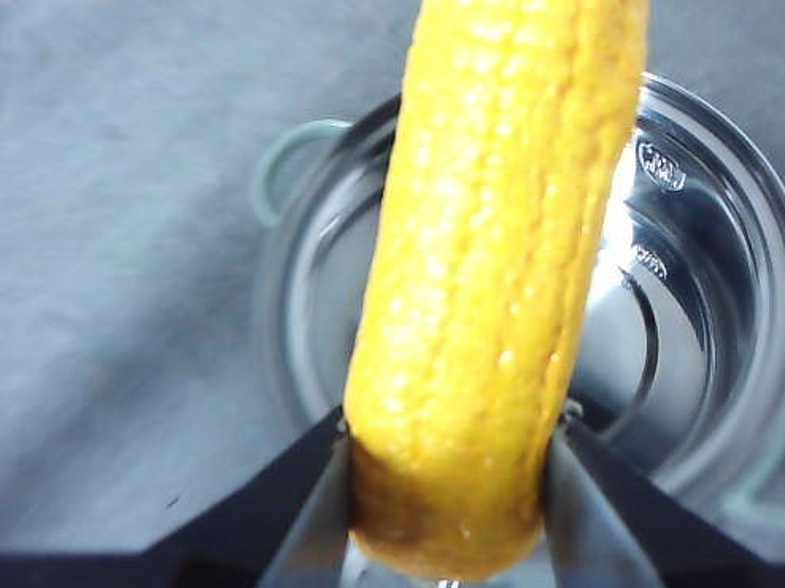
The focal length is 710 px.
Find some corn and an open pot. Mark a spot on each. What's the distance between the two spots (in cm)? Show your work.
Corn: pixel (493, 208), depth ≈ 10.6 cm
Open pot: pixel (698, 320), depth ≈ 37.0 cm
Gap across the image ≈ 12.2 cm
Depth gap = 37.0 - 10.6 = 26.4 cm
Distance = √(gap across the image² + depth gap²) = √(12.2² + 26.4²) = 29.1 cm
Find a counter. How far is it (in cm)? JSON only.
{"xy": [126, 226], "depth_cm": 52.1}
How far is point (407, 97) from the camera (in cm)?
11.5
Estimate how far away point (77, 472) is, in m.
0.45
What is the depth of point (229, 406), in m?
0.45
